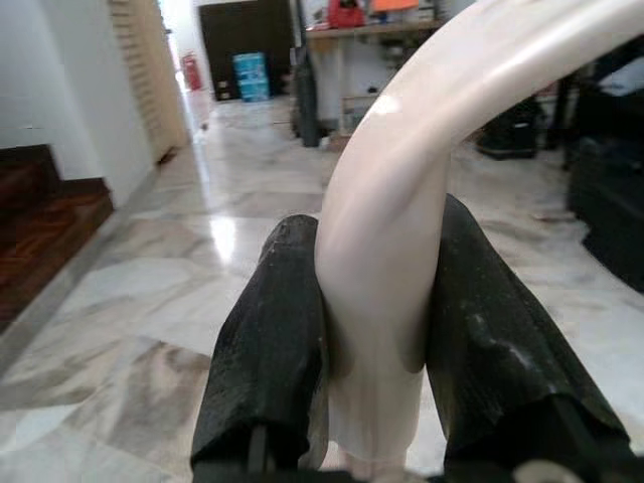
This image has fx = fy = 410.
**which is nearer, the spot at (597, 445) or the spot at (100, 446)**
The spot at (597, 445).

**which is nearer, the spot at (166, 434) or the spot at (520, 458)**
The spot at (520, 458).

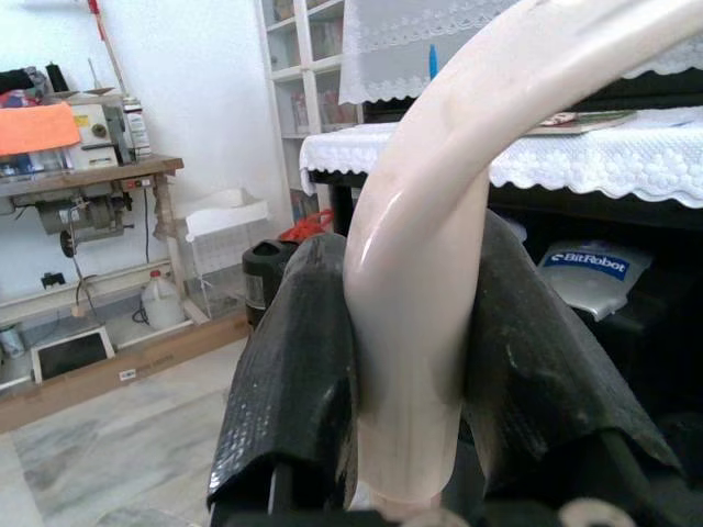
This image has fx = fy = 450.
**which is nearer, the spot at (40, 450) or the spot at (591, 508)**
The spot at (591, 508).

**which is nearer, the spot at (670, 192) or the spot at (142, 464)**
The spot at (670, 192).

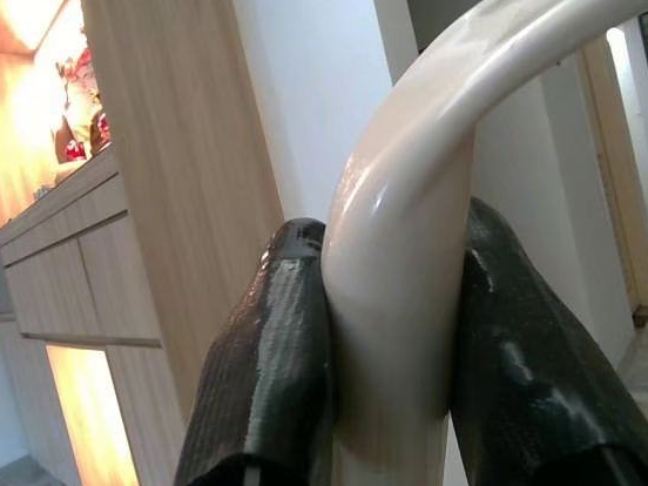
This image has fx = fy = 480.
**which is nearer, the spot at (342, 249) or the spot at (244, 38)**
The spot at (342, 249).

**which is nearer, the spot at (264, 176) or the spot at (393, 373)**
The spot at (393, 373).

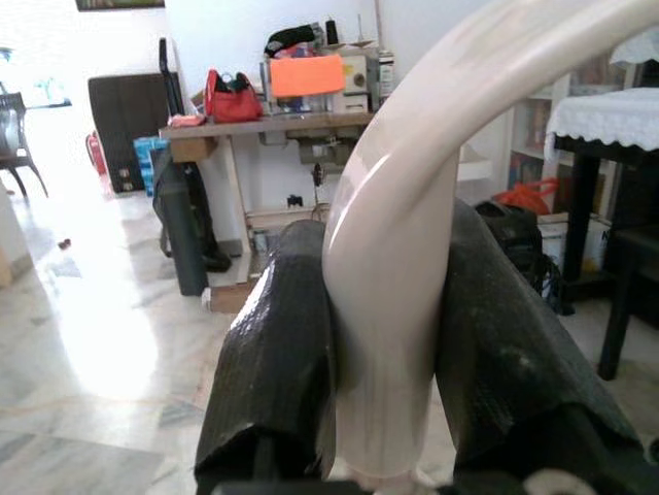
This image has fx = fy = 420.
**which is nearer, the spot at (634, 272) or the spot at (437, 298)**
The spot at (437, 298).

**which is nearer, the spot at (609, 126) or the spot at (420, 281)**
The spot at (420, 281).

